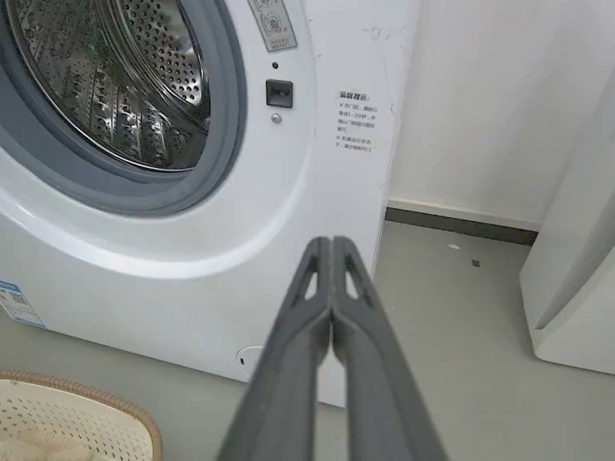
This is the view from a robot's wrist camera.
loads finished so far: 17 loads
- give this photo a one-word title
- laundry
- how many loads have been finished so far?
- 17 loads have been finished so far.
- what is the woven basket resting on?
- the basket is on the grey floor.
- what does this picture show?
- a robot gripper points toward a white front-loading washing machine with its drum open, with a woven basket on the grey floor nearby.
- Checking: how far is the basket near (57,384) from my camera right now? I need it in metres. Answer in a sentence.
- In this image, the depth of the basket near (57,384) is roughly 0.472 m.
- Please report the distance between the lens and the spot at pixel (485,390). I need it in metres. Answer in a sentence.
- The z-distance from the camera to the spot at pixel (485,390) is 0.631 m.
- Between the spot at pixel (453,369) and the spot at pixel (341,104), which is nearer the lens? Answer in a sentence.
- Looking at the spot at pixel (341,104) and the spot at pixel (453,369), the camera sits closer to the spot at pixel (341,104).
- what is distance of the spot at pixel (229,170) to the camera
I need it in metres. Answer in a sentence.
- Looking through the camera, the spot at pixel (229,170) is about 0.395 m away.
